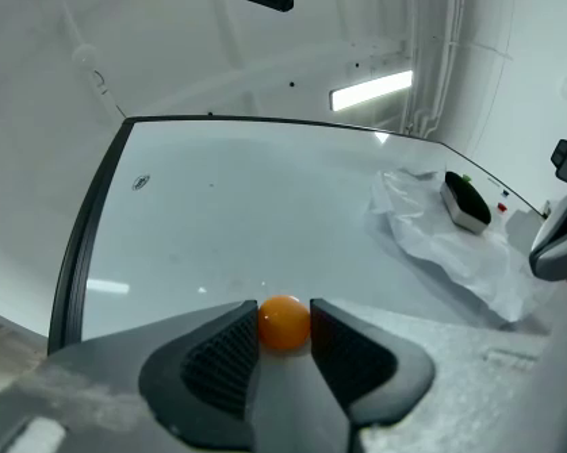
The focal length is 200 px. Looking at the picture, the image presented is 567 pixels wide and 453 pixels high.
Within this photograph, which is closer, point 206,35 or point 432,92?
point 206,35

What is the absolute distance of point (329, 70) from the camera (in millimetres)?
2213

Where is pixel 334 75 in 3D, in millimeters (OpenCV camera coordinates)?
(732, -2047, 2283)

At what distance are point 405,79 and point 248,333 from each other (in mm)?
2803

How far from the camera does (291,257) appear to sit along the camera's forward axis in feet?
0.498

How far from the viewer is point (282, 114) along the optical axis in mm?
2407

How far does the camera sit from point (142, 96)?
156.0 cm

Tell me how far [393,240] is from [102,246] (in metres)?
0.241

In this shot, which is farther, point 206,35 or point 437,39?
point 437,39

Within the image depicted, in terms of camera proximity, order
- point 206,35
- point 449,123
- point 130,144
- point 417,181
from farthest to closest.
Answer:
point 449,123 → point 206,35 → point 417,181 → point 130,144

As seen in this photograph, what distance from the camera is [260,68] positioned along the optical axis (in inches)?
74.06

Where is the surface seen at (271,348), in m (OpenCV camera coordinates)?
(-0.007, 0.073, 0.116)

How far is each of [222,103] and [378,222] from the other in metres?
2.412

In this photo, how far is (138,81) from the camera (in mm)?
1442

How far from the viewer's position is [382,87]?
1750mm

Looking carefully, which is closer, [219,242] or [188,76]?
[219,242]

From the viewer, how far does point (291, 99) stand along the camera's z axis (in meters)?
2.310

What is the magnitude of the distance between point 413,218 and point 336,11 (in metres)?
3.024

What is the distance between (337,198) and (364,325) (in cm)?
16.1

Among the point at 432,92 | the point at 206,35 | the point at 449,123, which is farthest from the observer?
the point at 449,123

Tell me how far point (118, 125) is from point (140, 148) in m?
1.625

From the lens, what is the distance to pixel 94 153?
1.613 meters

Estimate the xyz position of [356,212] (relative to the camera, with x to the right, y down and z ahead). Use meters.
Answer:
(0.076, -0.013, 0.207)
